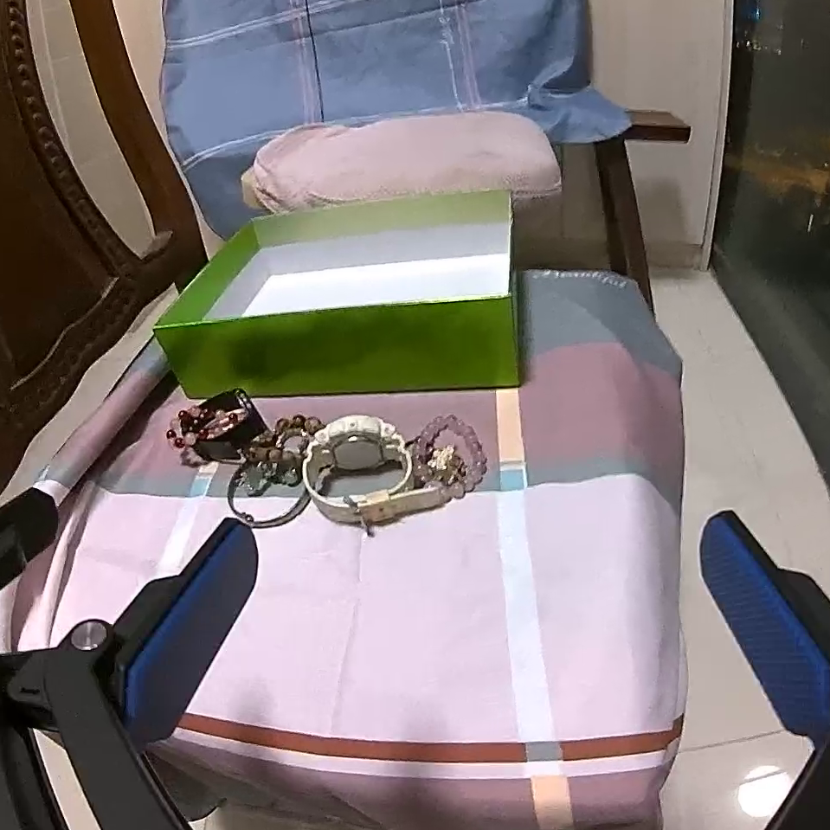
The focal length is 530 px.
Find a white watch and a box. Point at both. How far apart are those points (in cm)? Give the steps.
White watch: at (352, 445), depth ≈ 30.2 cm
Box: at (420, 268), depth ≈ 51.4 cm
Offset in the image plane ≈ 14.3 cm
Depth offset = 51.4 - 30.2 = 21.2 cm
Straight-line distance = sqrt(offset in the image plane^2 + depth offset^2) = sqrt(14.3^2 + 21.2^2) = 25.6 cm
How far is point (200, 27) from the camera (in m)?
0.88
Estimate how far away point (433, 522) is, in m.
0.29
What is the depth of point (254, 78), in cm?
94.9
